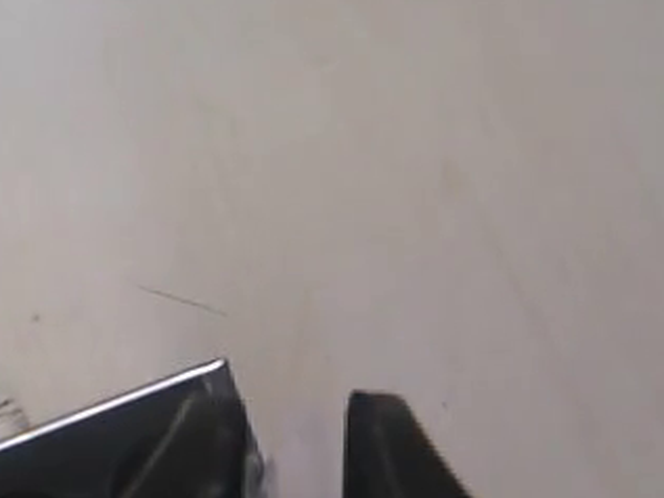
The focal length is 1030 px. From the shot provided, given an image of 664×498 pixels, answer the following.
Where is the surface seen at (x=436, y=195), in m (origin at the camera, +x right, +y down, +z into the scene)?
(0.030, -0.015, 0.293)

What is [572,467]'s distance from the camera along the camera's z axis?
11.21 inches

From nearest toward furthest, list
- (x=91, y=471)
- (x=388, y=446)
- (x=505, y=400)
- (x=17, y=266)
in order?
1. (x=388, y=446)
2. (x=91, y=471)
3. (x=17, y=266)
4. (x=505, y=400)

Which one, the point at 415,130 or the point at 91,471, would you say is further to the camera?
the point at 415,130

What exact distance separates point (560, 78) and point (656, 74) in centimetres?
3.3

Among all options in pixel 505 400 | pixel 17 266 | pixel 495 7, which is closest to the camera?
pixel 17 266

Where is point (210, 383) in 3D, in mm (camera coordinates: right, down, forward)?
(-21, 23, 180)

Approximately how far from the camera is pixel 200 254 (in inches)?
10.70

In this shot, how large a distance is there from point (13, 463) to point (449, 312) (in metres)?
0.145

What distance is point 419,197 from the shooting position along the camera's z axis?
0.291 meters

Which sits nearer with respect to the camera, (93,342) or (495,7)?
(93,342)

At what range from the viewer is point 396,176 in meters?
0.291

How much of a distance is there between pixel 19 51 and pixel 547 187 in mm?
153

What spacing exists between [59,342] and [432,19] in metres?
0.143

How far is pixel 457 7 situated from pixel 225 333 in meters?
0.122

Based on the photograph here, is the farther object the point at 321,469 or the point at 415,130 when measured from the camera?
the point at 415,130

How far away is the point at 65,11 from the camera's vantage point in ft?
0.912

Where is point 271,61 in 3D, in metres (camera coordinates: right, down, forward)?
(-0.017, -0.053, 0.290)

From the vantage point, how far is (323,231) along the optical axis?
0.282 m

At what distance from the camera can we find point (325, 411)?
0.271m

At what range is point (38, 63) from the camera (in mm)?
273

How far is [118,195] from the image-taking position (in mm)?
270

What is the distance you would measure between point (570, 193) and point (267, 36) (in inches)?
3.91
